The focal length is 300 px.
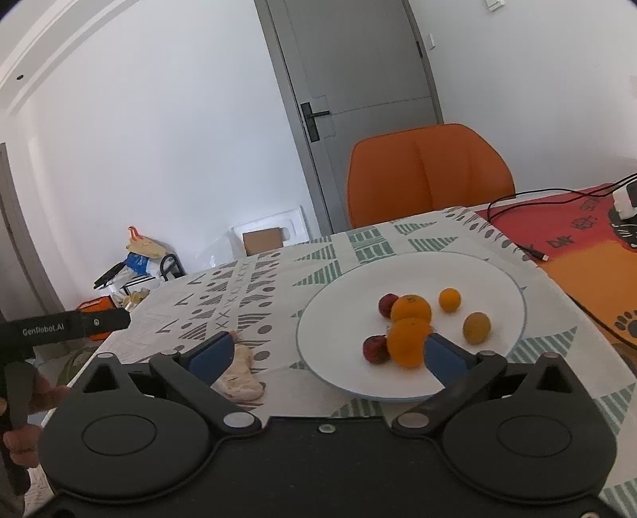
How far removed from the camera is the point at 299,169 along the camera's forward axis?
166.0 centimetres

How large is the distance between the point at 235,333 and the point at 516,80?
114.1 cm

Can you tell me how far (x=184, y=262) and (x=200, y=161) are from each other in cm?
69.0

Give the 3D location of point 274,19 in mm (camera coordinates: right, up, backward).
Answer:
(-310, 1411, -1266)

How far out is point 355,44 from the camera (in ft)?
4.44

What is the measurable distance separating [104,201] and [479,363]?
235.1cm

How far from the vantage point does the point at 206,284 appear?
0.53m

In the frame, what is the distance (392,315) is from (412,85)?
1658 millimetres

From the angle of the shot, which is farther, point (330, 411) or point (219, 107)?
point (219, 107)

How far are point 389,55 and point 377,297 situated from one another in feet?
5.40

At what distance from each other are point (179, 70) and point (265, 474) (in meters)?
2.02

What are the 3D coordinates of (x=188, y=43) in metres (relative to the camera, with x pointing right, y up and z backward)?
(-0.852, 1.346, -1.297)

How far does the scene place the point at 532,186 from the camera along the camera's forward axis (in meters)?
0.91

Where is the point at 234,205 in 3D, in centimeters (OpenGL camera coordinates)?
(-57.2, 35.7, -173.9)

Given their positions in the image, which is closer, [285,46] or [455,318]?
[455,318]

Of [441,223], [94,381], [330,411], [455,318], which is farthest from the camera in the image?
[441,223]

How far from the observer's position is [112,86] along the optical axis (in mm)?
1350

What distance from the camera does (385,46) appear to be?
4.434ft

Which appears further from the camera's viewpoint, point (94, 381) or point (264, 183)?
point (264, 183)

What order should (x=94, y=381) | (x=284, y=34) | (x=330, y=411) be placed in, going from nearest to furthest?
1. (x=94, y=381)
2. (x=330, y=411)
3. (x=284, y=34)

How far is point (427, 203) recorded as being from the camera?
2.558 feet

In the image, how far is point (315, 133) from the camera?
1.57 metres

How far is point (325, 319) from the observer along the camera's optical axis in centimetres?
29.2
